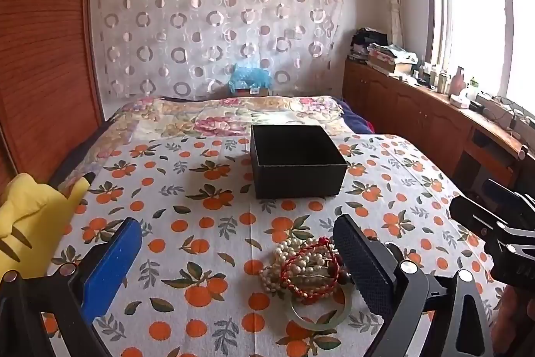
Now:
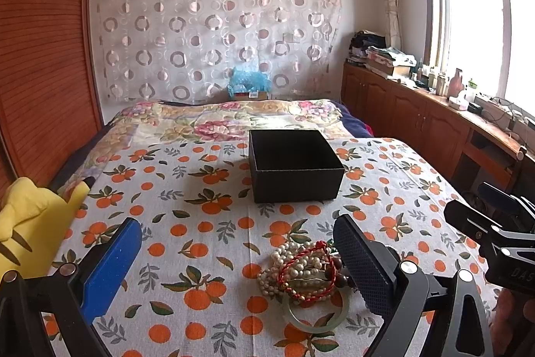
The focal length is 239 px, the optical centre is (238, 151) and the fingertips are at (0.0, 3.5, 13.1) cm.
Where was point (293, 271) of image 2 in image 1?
[295, 267]
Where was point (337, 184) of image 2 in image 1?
[340, 180]
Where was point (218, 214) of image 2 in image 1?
[220, 210]
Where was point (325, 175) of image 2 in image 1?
[327, 170]
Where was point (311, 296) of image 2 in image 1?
[314, 293]
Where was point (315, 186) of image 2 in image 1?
[317, 182]
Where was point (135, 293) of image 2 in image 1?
[134, 289]
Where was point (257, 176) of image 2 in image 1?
[258, 171]
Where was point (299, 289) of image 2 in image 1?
[301, 286]
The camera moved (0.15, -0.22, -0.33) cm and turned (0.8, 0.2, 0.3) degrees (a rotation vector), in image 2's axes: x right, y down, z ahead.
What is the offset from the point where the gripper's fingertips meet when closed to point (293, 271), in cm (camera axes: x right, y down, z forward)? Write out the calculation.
Same point in image 1: (295, 267)
Lens distortion: too large to triangulate
Estimated depth ≈ 20.7 cm
Right of the camera ≈ 5.4 cm
Down from the camera ≈ 11.7 cm
From the fingertips = (right, down, depth) - fingertips = (5.4, 11.7, 20.7) - (0.0, 3.5, 13.1) = (5.4, 8.2, 7.6) cm
Between the fingers? no
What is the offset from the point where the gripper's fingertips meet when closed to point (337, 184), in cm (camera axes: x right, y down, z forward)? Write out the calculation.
Same point in image 1: (340, 180)
Lens distortion: small
Corrected for the turn = (340, 180) rotated by (-0.8, -0.2, -0.3) degrees = (339, 183)
Disparity in x = 339 - 337 = 2 px, too small to triangulate
Estimated depth ≈ 32.1 cm
Right of the camera ≈ 14.4 cm
Down from the camera ≈ 4.8 cm
From the fingertips = (right, down, depth) - fingertips = (14.4, 4.8, 32.1) - (0.0, 3.5, 13.1) = (14.4, 1.3, 19.0) cm
Between the fingers? no
